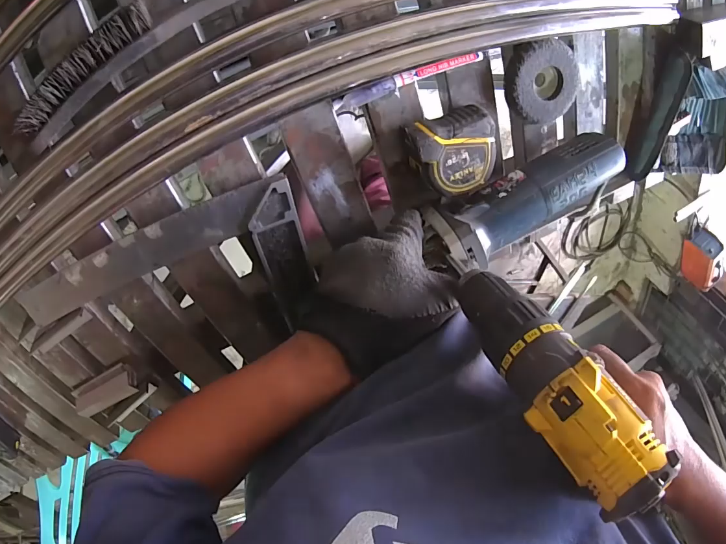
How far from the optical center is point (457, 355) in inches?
11.62

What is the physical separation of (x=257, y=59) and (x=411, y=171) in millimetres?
179

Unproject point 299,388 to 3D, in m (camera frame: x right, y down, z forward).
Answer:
(-0.049, 0.087, 0.291)

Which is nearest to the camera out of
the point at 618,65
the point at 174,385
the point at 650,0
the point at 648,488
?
the point at 648,488

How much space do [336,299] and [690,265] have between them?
2.179 m

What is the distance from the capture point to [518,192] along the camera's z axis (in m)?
0.358

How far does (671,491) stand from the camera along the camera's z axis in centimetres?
19.2

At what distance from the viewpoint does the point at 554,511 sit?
0.194 m

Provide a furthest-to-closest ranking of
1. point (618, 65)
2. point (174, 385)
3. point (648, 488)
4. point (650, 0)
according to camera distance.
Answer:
point (174, 385)
point (618, 65)
point (650, 0)
point (648, 488)

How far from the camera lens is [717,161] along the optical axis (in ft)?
1.423

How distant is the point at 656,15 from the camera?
0.283 metres

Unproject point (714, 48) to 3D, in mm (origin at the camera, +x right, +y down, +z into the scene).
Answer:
(2009, -1422, 1392)

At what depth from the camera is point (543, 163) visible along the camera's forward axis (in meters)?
0.362

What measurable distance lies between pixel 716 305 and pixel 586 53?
2.171 metres

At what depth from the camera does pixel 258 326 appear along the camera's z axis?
1.385 feet

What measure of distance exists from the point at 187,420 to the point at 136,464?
60mm

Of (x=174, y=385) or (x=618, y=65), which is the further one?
(x=174, y=385)

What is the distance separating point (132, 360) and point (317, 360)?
252 millimetres

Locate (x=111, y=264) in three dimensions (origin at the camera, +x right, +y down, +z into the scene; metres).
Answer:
(-0.231, -0.010, 0.311)

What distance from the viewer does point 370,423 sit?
0.847 ft

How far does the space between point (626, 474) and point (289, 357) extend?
250mm

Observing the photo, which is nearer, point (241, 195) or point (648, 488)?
point (648, 488)
